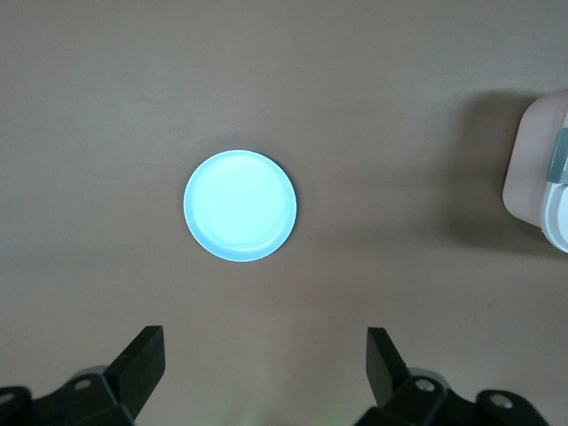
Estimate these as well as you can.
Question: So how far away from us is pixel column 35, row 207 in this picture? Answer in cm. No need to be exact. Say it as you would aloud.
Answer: Fifty-nine centimetres

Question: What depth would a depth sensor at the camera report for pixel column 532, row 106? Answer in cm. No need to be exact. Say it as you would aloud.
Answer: Fifty-one centimetres

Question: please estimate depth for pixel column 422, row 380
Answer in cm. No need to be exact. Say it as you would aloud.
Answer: Eleven centimetres

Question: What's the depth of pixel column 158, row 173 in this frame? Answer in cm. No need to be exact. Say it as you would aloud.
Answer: Fifty-eight centimetres

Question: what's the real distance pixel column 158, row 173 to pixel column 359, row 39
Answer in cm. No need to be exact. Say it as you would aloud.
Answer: Thirty-nine centimetres

